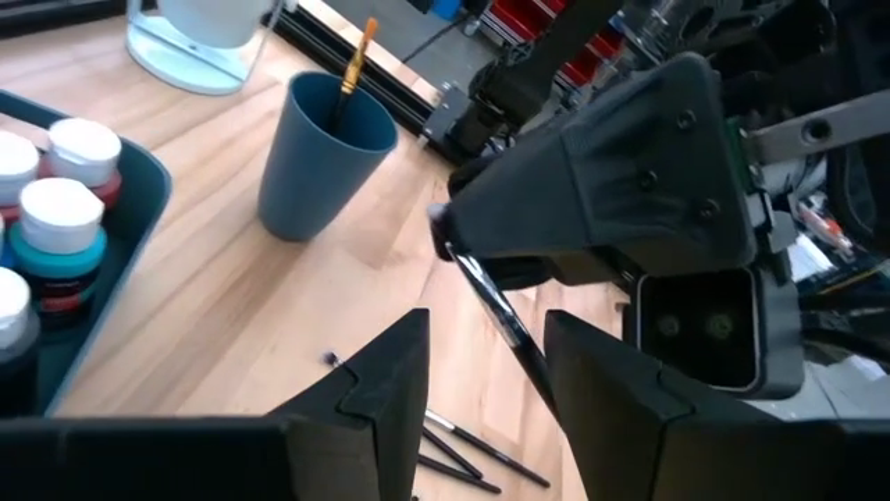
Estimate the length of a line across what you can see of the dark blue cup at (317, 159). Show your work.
Physical size: about 7.2 cm
Endpoints: (272, 147), (368, 174)
Apparent size = sqrt((368 - 272)^2 + (174 - 147)^2) = 100 px
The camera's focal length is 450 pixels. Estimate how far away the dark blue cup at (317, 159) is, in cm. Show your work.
Depth = focal length * physical size / apparent size = 450 * 7.2 / 100 = 32.4 cm
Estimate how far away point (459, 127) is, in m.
0.613
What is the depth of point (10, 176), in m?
0.186
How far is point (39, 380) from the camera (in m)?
0.220
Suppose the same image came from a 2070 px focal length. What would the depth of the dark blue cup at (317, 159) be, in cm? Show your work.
Depth = focal length * physical size / apparent size = 2070 * 7.2 / 100 = 149.0 cm
